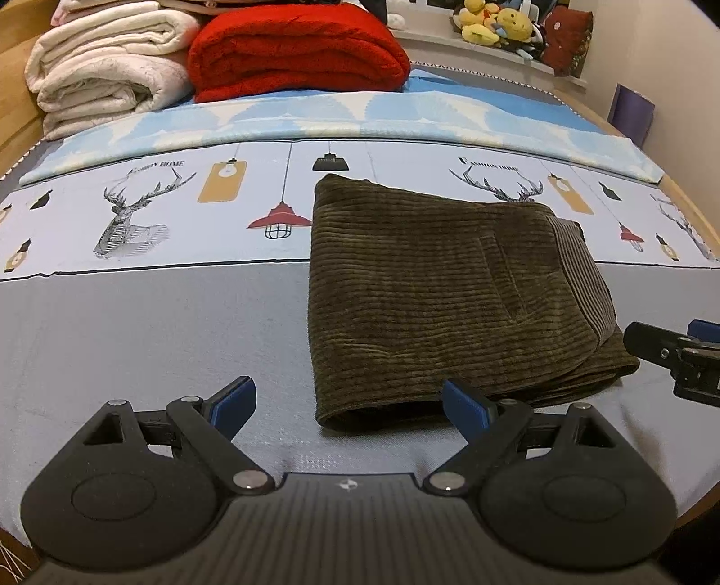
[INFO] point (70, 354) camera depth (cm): 27.0
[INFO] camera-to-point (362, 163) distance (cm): 52.2
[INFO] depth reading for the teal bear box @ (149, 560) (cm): Not in the image.
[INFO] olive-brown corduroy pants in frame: Yes.
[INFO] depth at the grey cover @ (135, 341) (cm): 29.0
